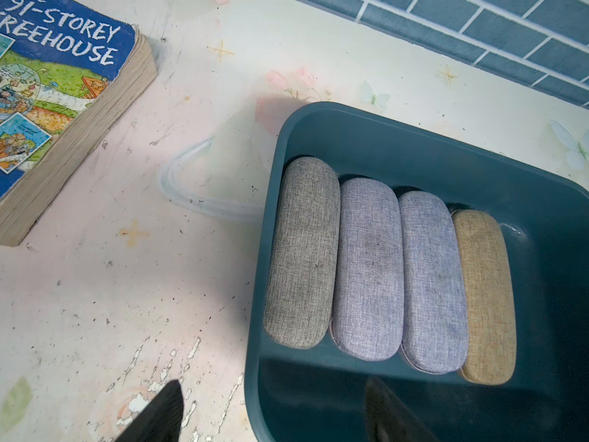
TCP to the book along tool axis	17.7 centimetres
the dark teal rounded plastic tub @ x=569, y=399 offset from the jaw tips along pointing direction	8.9 centimetres
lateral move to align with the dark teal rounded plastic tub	right: 28.9 centimetres
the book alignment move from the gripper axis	left: 19.1 centimetres and up: 10.9 centimetres
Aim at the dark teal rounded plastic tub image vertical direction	down
